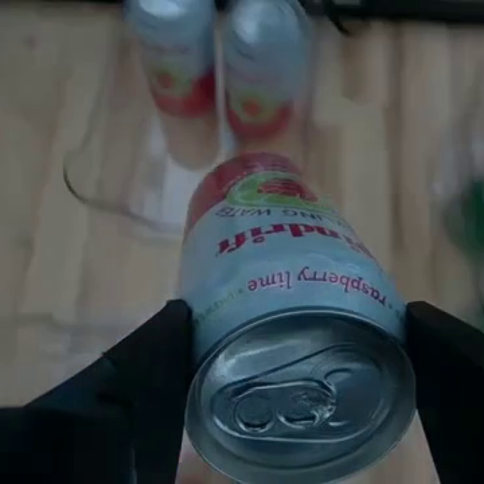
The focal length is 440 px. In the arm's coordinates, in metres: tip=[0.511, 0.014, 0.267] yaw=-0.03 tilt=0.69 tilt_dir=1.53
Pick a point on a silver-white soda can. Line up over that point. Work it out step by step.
Silver-white soda can: pixel (285, 281)
Spot straight below the gripper: (295, 318)
Offset right in the picture ≈ -0.003 m
Offset up in the picture ≈ 0.005 m
Picture right, in the arm's axes = (cos(yaw), sin(yaw)) = (cos(-0.03), sin(-0.03)) = (1.000, -0.030)
Picture up, in the arm's axes = (-sin(yaw), cos(yaw)) = (0.030, 1.000)
Move = offset right × picture right + offset up × picture up = -0.003 × (1.000, -0.030) + 0.005 × (0.030, 1.000) = (-0.003, 0.005) m
Target = tip + move = (0.511, 0.014) + (-0.003, 0.005) = (0.508, 0.019) m
Distance to move = √((-0.003)² + 0.005²) = 0.006 m
Lined up before the move (within 0.02 m)? 0.006 < 0.02, so yes
